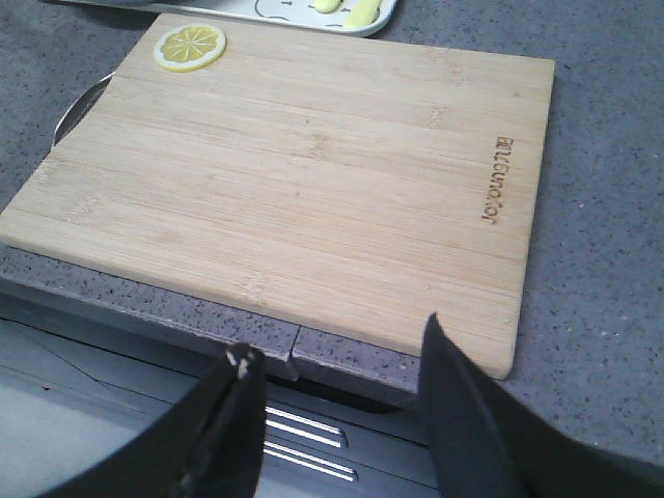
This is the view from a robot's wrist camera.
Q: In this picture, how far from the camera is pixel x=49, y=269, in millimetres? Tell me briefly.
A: Relative to the camera, pixel x=49, y=269 sits at a depth of 329 mm.
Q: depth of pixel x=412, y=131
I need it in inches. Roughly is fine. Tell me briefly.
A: From the viewpoint of this photo, pixel x=412, y=131 is 14 in away.
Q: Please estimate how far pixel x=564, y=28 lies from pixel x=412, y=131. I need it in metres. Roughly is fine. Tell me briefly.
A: A string stretched from pixel x=564, y=28 to pixel x=412, y=131 would measure 0.18 m.
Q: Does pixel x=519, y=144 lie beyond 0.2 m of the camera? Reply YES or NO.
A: YES
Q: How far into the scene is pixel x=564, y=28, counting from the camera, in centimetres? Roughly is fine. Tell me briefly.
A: The camera sees pixel x=564, y=28 at a depth of 42 cm.
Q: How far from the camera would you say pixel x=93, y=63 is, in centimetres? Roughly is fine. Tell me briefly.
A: In this image, the depth of pixel x=93, y=63 is roughly 44 cm.
